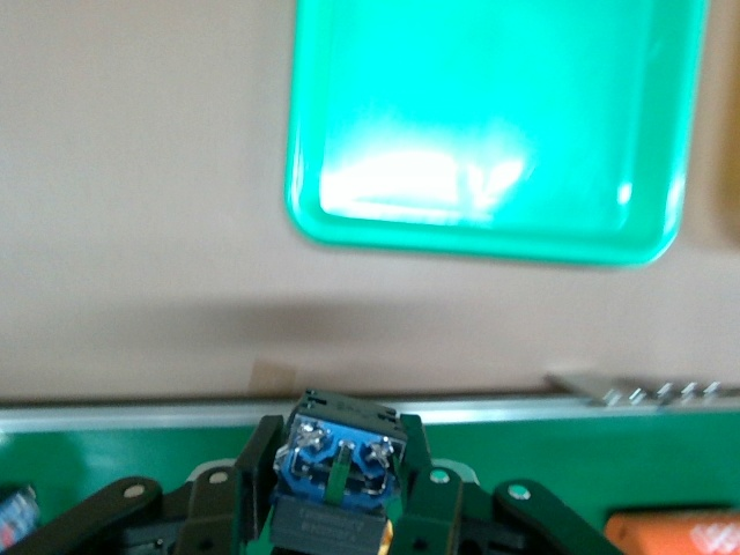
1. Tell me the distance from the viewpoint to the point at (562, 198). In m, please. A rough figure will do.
Approximately 0.31 meters.
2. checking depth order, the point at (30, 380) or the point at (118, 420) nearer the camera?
The point at (118, 420).
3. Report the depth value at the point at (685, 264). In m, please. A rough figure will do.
Approximately 0.32 meters.
